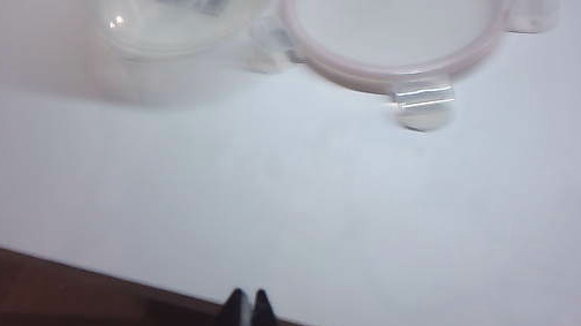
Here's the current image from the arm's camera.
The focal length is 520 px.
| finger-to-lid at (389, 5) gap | 297 millimetres. |
